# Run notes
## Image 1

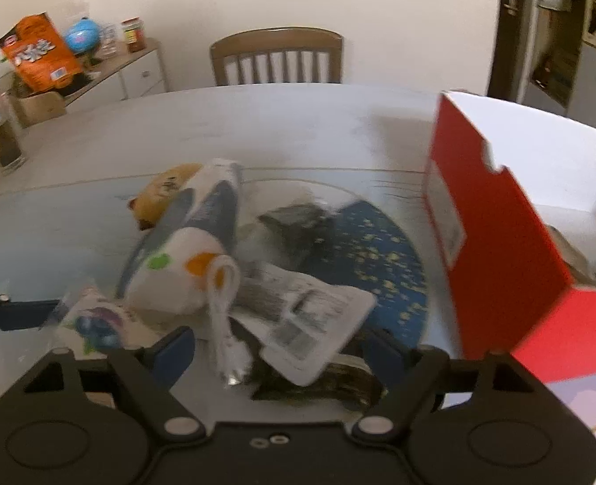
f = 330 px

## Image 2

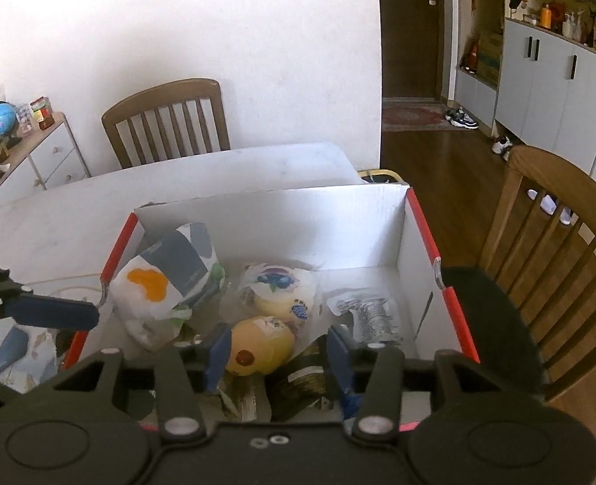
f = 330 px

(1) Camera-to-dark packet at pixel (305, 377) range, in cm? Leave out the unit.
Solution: 22.9
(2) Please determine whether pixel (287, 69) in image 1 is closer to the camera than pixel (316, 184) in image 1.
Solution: No.
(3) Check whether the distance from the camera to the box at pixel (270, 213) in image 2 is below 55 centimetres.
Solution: Yes.
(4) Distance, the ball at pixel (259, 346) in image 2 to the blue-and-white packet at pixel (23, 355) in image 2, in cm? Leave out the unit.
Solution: 34.5
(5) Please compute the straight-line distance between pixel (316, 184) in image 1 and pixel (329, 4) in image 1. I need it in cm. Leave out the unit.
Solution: 96.8
